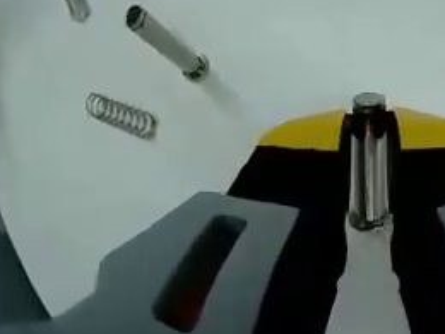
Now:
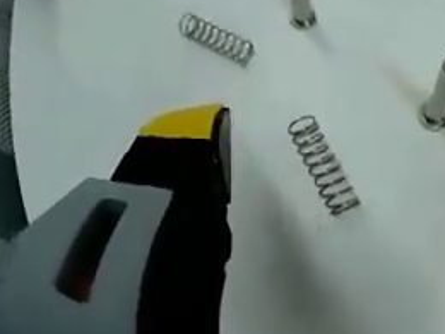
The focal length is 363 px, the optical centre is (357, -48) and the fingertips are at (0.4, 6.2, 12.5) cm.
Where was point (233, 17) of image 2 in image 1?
[134, 85]
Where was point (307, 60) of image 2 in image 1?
[206, 115]
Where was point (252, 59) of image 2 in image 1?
[157, 129]
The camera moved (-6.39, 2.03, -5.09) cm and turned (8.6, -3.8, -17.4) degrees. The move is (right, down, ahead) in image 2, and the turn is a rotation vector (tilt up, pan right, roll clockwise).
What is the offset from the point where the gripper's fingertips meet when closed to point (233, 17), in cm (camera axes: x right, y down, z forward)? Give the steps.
Same point in image 1: (134, 85)
Lens distortion: too large to triangulate
Depth ~ 23.0 cm
Right of the camera ~ -8.3 cm
Down from the camera ~ 4.4 cm
From the fingertips = (right, down, depth) - fingertips = (-8.3, 4.4, 23.0) - (0.4, 6.2, 12.5) = (-8.7, -1.8, 10.5) cm
Would the fingertips close on that exact spot? no
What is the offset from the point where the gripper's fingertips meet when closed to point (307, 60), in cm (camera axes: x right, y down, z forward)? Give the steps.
Same point in image 1: (206, 115)
Lens distortion: too large to triangulate
Depth ~ 20.5 cm
Right of the camera ~ -2.9 cm
Down from the camera ~ 6.3 cm
From the fingertips = (right, down, depth) - fingertips = (-2.9, 6.3, 20.5) - (0.4, 6.2, 12.5) = (-3.3, 0.1, 8.0) cm
Would the fingertips close on that exact spot? no
